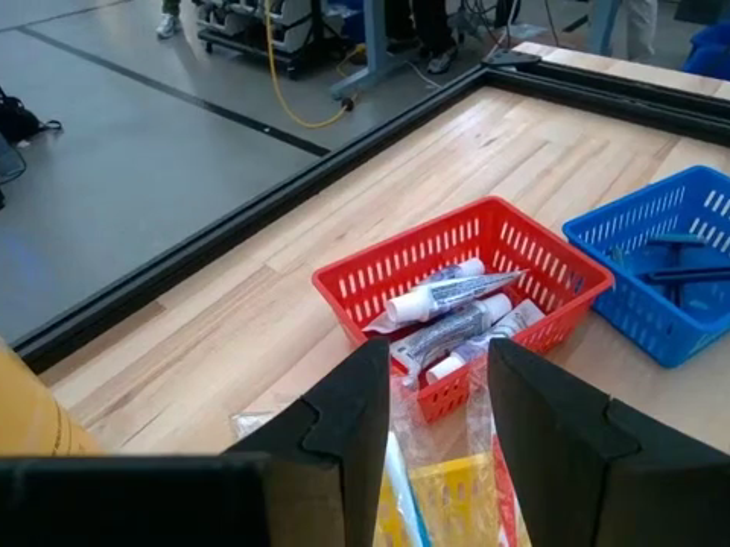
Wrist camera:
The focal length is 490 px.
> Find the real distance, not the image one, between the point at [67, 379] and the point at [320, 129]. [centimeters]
219 centimetres
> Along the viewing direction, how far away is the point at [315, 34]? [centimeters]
284 centimetres
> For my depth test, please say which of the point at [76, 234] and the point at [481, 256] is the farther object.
The point at [76, 234]
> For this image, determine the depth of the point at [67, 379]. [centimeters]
33 centimetres
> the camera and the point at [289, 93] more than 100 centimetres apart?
Yep
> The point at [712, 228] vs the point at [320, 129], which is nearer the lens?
The point at [712, 228]
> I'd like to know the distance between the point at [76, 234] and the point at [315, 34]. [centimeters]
174 centimetres
